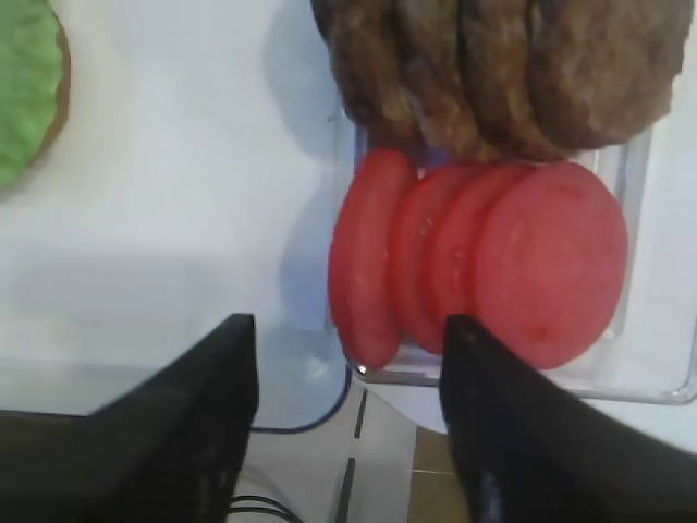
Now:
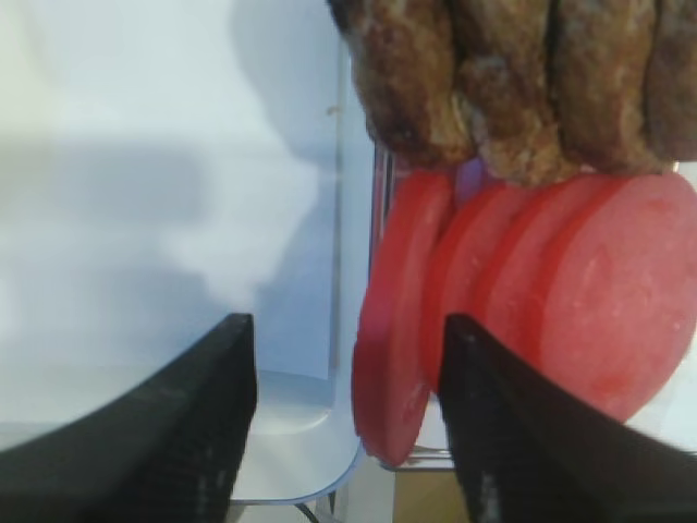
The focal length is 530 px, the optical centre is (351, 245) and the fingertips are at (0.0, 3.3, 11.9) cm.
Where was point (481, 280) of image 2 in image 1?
[431, 236]
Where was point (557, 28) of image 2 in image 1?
[463, 44]
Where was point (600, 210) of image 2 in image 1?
[519, 186]
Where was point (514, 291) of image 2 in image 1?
[455, 245]
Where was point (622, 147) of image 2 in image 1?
[515, 125]
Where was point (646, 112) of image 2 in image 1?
[534, 104]
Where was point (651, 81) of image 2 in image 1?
[533, 81]
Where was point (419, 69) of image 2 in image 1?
[371, 61]
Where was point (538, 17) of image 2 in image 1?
[448, 35]
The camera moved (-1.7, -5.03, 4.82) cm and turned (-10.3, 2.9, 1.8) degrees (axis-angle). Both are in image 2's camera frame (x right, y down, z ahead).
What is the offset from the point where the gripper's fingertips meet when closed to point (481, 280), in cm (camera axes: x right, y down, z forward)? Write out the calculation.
Same point in image 1: (431, 236)
Lens distortion: small
Corrected for the turn = (431, 236) rotated by (10.3, -2.9, -1.8) degrees = (403, 138)
Disparity in y = 138 - 280 = -142 px
Pixels from centre = 138 - 245 = -107 px
Depth = (focal length * move down - pixels from centre * move ahead) / disparity = (530 * (-5.03) - (-107) * 4.82) / (-142) = (-2665.9 - (-515.74)) / (-142) = -2150.16 / (-142) = 15.1 cm
Right of the camera = (x - centre x) * depth / focal length = (481 - 351) * 15.1 / 530 = 3.7 cm
Down from the camera = (y - centre y) * depth / focal length = (280 - 245) * 15.1 / 530 = 1.0 cm
Offset = (right, down, depth) - fingertips = (3.7, 1.0, 15.1) - (0.0, 3.3, 11.9) = (3.7, -2.3, 3.2) cm
Would closing now pinch that exact spot? no
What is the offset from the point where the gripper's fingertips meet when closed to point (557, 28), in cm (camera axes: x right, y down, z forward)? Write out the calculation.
Same point in image 1: (463, 44)
Lens distortion: small
Corrected for the turn = (463, 44) rotated by (10.3, -2.9, -1.8) degrees = (436, -75)
Disparity in x = 436 - 557 = -121 px
Pixels from centre = 436 - 351 = 85 px
Depth = (focal length * move right - pixels from centre * move ahead) / disparity = (530 * (-1.7) - 85 * 4.82) / (-121) = (-901 - 409.7) / (-121) = -1310.7 / (-121) = 10.8 cm
Right of the camera = (x - centre x) * depth / focal length = (557 - 351) * 10.8 / 530 = 4.2 cm
Down from the camera = (y - centre y) * depth / focal length = (28 - 245) * 10.8 / 530 = -4.4 cm
Offset = (right, down, depth) - fingertips = (4.2, -4.4, 10.8) - (0.0, 3.3, 11.9) = (4.2, -7.7, -1.1) cm
Would closing now pinch that exact spot? no
